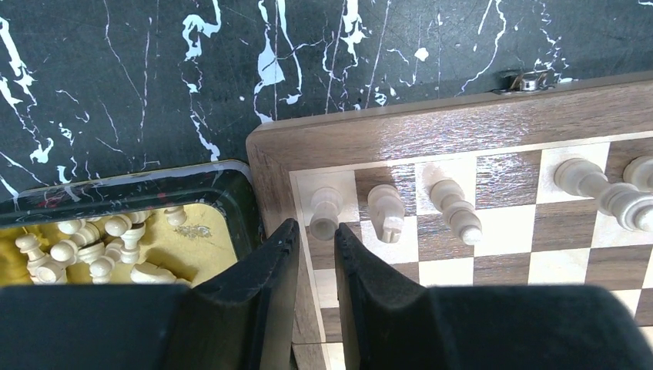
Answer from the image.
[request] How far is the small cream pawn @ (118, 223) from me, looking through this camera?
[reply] approx. 7.4 inches
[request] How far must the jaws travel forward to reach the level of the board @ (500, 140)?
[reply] approx. 1.5 inches
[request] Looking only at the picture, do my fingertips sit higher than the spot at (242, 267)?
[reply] yes
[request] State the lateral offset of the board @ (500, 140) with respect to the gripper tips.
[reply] right 3.5 inches
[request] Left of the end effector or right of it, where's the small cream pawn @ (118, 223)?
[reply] left
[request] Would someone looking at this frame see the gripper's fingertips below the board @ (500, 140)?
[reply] yes
